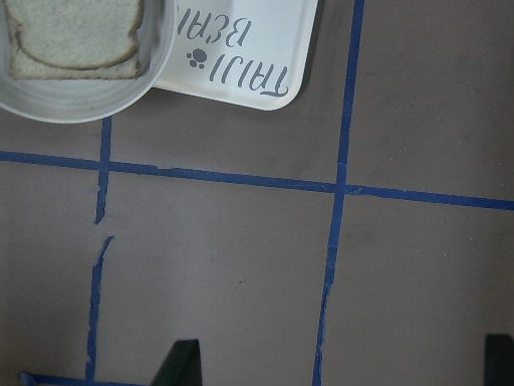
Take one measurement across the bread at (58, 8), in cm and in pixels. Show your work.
Physical span ≈ 11.4 cm
Edges: (5, 8), (142, 8)
Span in pixels = 142 − 5 = 137 px
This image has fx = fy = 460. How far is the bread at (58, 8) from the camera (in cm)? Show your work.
Depth = focal length × physical span ÷ span in pixels = 460 × 11.4 ÷ 137 = 38.3 cm
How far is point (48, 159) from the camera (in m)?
0.47
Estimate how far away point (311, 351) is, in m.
0.50
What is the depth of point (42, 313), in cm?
49.1
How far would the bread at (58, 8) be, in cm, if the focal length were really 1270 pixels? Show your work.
Depth = focal length × physical span ÷ span in pixels = 1270 × 11.4 ÷ 137 = 105.7 cm
